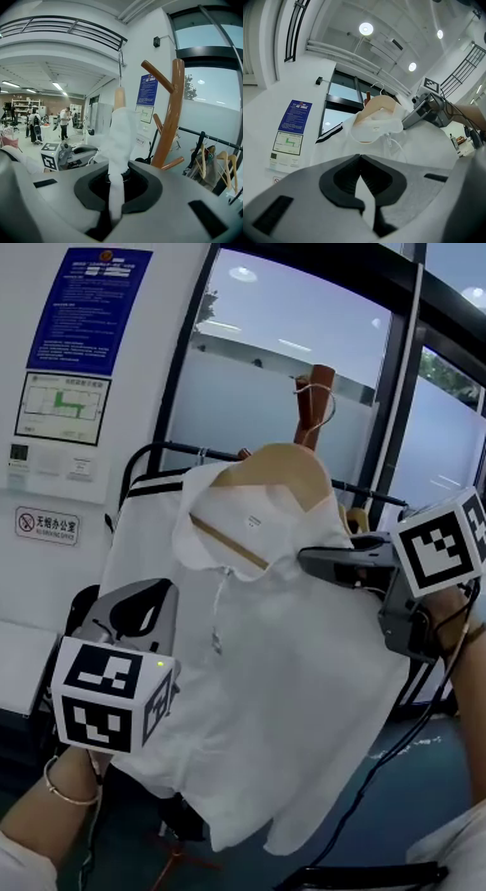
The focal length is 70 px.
[request] Depth reading at pixel (299, 79)? [cm] Round it. Digits only.
[reply] 91
[request] How far is pixel (395, 136) from me, looking through this camera? [cm] Round it. Digits only.
[reply] 18
[request] What is the Euclidean distance between pixel (318, 111) and pixel (299, 79)? [cm] Round it. Digits only.
[reply] 86
